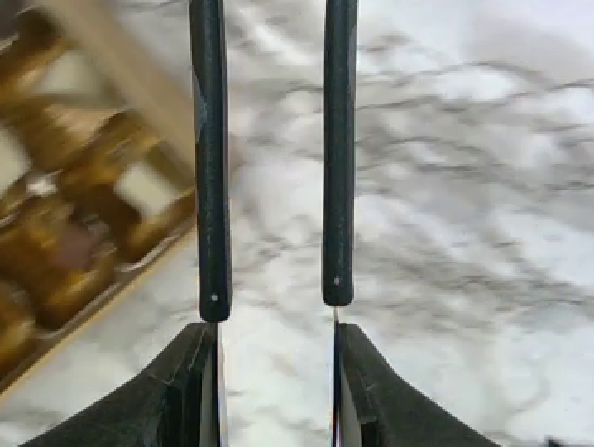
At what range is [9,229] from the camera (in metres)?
0.254

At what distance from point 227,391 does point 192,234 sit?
0.351 feet

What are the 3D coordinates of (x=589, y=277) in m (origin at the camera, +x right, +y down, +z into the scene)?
(0.129, 0.024, 0.283)

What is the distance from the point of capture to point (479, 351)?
11.60 inches

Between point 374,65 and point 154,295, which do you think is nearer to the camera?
point 374,65

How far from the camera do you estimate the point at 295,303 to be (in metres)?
0.293

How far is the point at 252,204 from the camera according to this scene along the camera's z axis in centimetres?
28.3

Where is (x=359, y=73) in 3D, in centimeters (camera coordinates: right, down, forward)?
(2.6, -6.1, 26.7)

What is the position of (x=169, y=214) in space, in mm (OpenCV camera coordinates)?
(-47, -3, 243)

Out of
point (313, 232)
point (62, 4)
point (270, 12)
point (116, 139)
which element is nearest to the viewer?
point (62, 4)

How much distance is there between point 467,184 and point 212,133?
18.3cm

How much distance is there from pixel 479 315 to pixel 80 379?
0.190 m

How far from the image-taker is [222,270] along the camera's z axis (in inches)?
4.77

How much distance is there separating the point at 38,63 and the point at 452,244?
18.1cm

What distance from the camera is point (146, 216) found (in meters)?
0.246

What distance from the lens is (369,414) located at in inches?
3.54

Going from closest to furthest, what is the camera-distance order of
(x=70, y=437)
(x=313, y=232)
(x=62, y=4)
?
(x=70, y=437) → (x=62, y=4) → (x=313, y=232)

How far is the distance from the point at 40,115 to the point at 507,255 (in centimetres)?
19.9

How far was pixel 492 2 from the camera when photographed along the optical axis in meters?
0.257

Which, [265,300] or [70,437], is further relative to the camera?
[265,300]

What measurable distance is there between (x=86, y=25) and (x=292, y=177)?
10.2 centimetres

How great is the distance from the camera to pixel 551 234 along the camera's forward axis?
10.99 inches

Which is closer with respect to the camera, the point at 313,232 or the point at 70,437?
the point at 70,437
